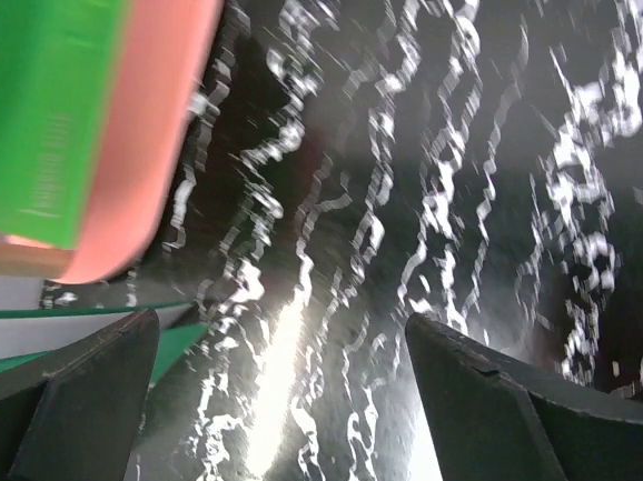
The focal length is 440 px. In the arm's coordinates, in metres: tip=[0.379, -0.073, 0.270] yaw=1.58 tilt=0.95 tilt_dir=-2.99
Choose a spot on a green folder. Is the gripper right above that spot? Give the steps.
Green folder: pixel (23, 67)
Spot straight below the gripper: (342, 309)
Offset right in the picture ≈ -0.166 m
Offset up in the picture ≈ 0.142 m
Picture right, in the arm's axes = (cos(yaw), sin(yaw)) = (cos(1.58), sin(1.58)) = (-0.009, 1.000)
Picture up, in the arm's axes = (-sin(yaw), cos(yaw)) = (-1.000, -0.009)
Move = offset right × picture right + offset up × picture up = -0.166 × (-0.009, 1.000) + 0.142 × (-1.000, -0.009) = (-0.141, -0.167) m
Target = tip + move = (0.379, -0.073) + (-0.141, -0.167) = (0.238, -0.240) m
Distance to move = √((-0.141)² + (-0.167)²) = 0.219 m
Lined up (within 0.02 m)? 0.219 ≥ 0.02, so no
